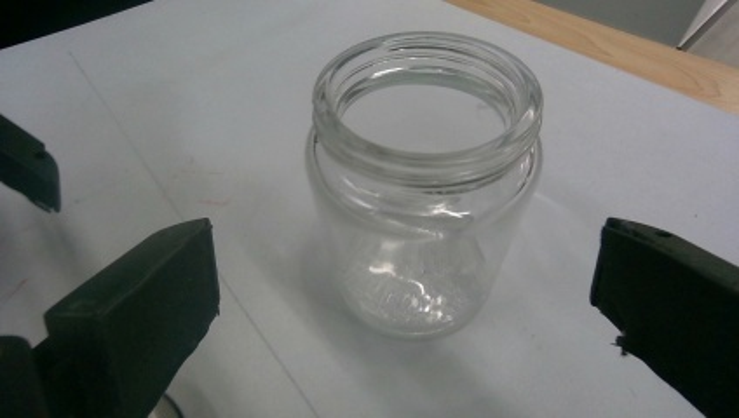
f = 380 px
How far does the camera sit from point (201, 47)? Its depth is about 0.327 m.
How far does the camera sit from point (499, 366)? Its depth is about 0.154 m.
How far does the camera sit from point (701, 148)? Its depth is about 0.223 m.
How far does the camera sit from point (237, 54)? Its depth is about 0.317 m.
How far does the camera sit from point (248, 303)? Its depth is about 0.176 m.
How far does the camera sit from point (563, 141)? Its depth is about 0.233 m.
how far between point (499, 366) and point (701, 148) Somewhere around 0.189 m.
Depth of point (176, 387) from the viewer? 0.154 m or so.
